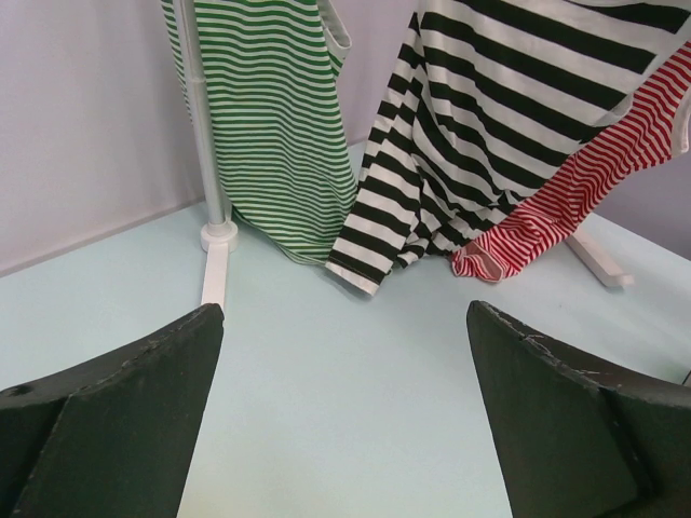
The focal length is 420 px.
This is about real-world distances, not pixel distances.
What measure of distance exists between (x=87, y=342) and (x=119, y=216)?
0.803ft

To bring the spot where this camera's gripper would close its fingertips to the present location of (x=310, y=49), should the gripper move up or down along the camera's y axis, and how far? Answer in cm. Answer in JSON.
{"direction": "up", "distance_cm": 24.0}

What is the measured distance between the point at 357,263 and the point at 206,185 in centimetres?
23.9

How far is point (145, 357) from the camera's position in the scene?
0.310 feet

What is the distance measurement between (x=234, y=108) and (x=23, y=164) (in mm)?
302

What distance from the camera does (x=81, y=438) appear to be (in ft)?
0.233

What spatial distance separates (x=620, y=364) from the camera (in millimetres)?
526

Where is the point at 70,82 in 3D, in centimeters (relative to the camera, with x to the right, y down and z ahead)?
(-36.2, -23.4, 54.3)

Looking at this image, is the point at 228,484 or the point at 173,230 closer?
the point at 228,484

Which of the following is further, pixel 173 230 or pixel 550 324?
pixel 173 230

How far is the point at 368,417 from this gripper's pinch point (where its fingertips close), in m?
0.348

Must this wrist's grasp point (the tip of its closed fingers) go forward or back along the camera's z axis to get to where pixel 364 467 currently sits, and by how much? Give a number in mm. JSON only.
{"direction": "forward", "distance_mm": 273}

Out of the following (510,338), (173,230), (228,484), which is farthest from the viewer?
(173,230)

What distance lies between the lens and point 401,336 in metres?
0.545

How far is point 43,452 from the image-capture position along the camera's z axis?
0.062m

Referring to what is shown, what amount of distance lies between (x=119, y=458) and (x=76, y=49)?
61.9 centimetres

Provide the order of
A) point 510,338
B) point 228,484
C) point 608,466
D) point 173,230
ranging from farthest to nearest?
1. point 173,230
2. point 228,484
3. point 510,338
4. point 608,466

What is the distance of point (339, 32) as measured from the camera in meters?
0.443

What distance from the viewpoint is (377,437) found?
0.446 metres

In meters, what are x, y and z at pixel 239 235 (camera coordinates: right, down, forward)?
(-0.177, -0.043, 0.678)

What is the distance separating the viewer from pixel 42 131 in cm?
55.0

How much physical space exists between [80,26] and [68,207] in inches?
9.83

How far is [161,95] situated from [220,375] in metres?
0.424

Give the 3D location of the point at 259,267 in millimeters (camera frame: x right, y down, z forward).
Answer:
(-133, 7, 627)

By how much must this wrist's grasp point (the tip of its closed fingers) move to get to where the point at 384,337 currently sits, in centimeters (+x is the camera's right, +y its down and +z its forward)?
(4.8, 7.8, 39.3)

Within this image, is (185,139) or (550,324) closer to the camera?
(550,324)

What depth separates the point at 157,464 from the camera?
0.098 meters
